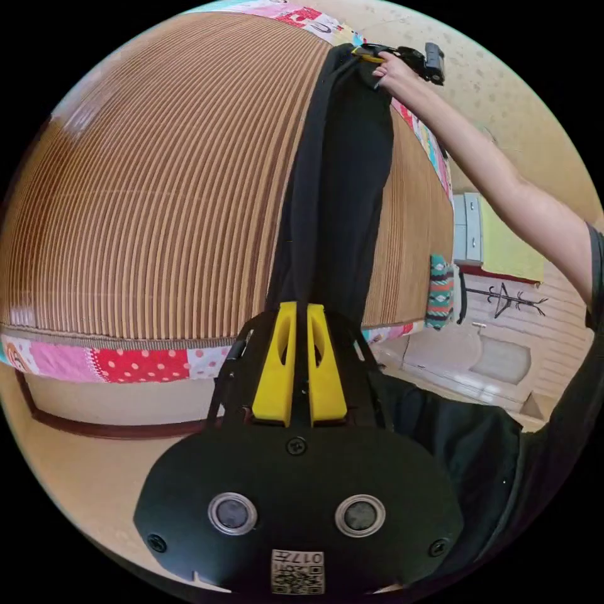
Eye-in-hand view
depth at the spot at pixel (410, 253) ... 53.7 centimeters.
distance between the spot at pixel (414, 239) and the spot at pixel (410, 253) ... 6.9 centimeters.
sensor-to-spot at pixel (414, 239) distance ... 54.4 centimeters.
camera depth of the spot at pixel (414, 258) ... 56.5 centimeters.
